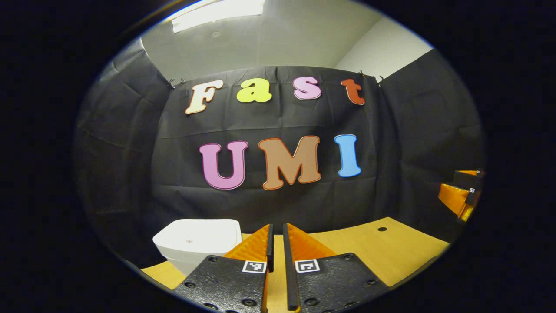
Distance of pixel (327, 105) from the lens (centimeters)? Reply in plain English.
The image puts pixel (327, 105) at a depth of 74.1cm.
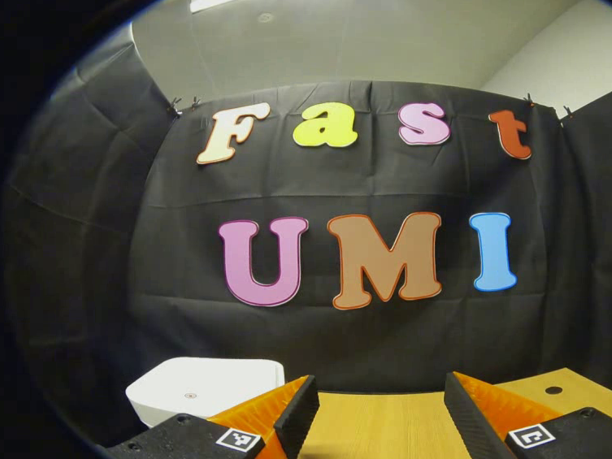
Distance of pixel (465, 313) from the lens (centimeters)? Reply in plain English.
The image puts pixel (465, 313) at a depth of 60.7cm.
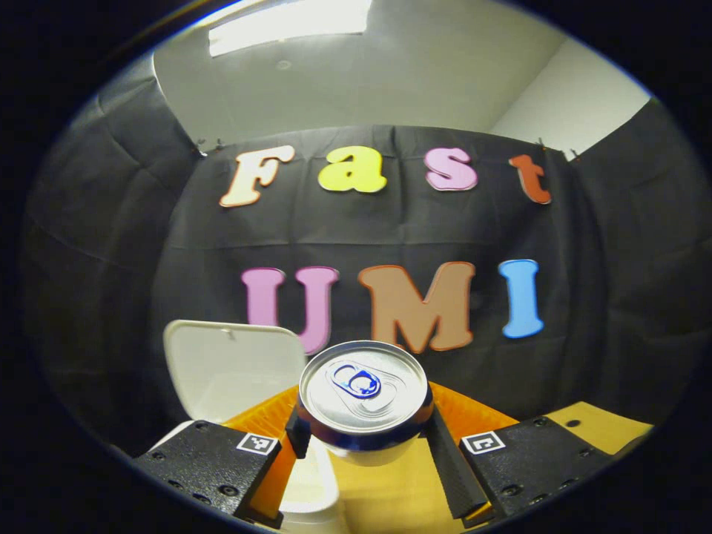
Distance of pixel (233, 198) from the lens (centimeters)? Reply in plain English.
The image puts pixel (233, 198) at a depth of 75.1cm.
